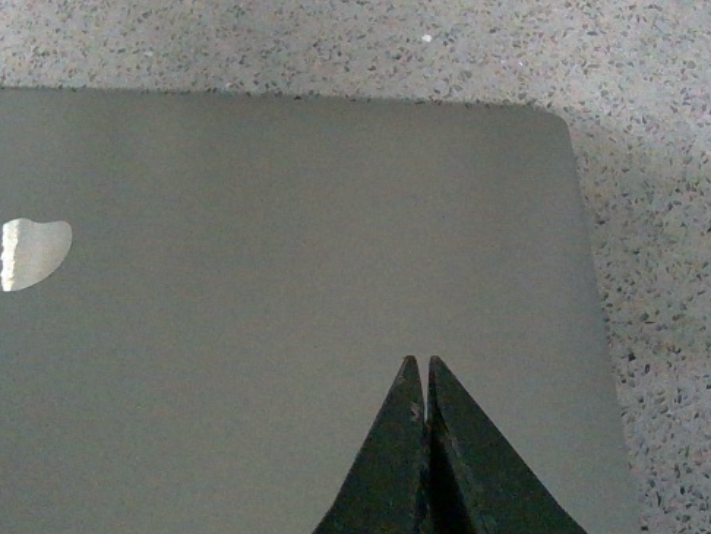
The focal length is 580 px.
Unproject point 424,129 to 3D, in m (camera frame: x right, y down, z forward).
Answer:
(0.027, -0.053, 0.223)

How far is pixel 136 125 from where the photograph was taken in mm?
242

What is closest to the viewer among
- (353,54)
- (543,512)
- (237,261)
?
(543,512)

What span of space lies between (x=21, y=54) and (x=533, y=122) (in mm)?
232

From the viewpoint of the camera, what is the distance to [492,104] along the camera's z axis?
0.225 m

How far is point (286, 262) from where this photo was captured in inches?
8.39

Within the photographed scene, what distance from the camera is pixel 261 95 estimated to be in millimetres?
240

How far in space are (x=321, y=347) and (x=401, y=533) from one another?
0.463 ft

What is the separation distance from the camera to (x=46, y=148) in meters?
0.245

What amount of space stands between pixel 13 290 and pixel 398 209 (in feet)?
0.500

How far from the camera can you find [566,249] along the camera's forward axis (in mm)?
207

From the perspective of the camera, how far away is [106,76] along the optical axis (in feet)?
0.837

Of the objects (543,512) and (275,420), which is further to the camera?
(275,420)

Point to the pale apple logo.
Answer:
(8,250)

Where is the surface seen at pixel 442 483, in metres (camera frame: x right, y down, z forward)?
(0.012, 0.030, 0.082)

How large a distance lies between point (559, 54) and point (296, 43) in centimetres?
10.9

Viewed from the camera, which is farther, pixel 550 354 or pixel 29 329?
pixel 29 329

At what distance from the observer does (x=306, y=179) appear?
8.76 inches
